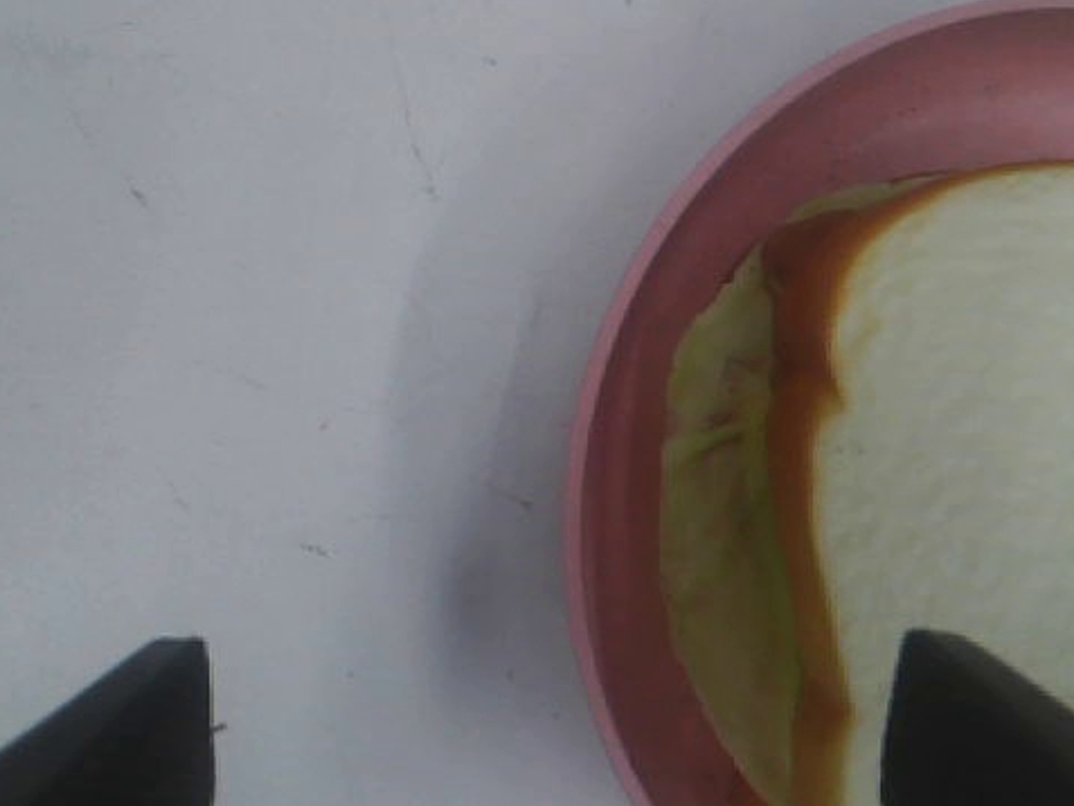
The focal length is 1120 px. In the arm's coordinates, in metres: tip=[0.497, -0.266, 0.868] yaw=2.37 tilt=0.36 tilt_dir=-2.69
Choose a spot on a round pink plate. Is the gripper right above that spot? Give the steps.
Round pink plate: at (1030, 75)
Going straight down, the gripper lands at: (467, 554)
Offset right in the image ≈ 0.112 m
Offset up in the image ≈ 0.099 m
Image right, in the arm's axes = (cos(yaw), sin(yaw)) = (cos(2.37), sin(2.37)) = (-0.717, 0.697)
Image up, in the arm's axes = (-sin(yaw), cos(yaw)) = (-0.697, -0.717)
Move = offset right × image right + offset up × image up = 0.112 × (-0.717, 0.697) + 0.099 × (-0.697, -0.717) = (-0.149, 0.007) m
Goal = tip + move = (0.497, -0.266) + (-0.149, 0.007) = (0.348, -0.259) m
Distance to move = √((-0.149)² + 0.007²) = 0.149 m
Lined up (within 0.02 m)? 0.149 ≥ 0.02, so no
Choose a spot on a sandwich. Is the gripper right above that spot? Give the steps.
Sandwich: at (964, 406)
Going straight down, the gripper lands at: (467, 554)
Offset right in the image ≈ 0.084 m
Offset up in the image ≈ 0.033 m
Image right, in the arm's axes = (cos(yaw), sin(yaw)) = (cos(2.37), sin(2.37)) = (-0.717, 0.697)
Image up, in the arm's axes = (-sin(yaw), cos(yaw)) = (-0.697, -0.717)
Move = offset right × image right + offset up × image up = 0.084 × (-0.717, 0.697) + 0.033 × (-0.697, -0.717) = (-0.083, 0.035) m
Goal = tip + move = (0.497, -0.266) + (-0.083, 0.035) = (0.414, -0.231) m
Distance to move = √((-0.083)² + 0.035²) = 0.090 m
Lined up (within 0.02 m)? 0.090 ≥ 0.02, so no
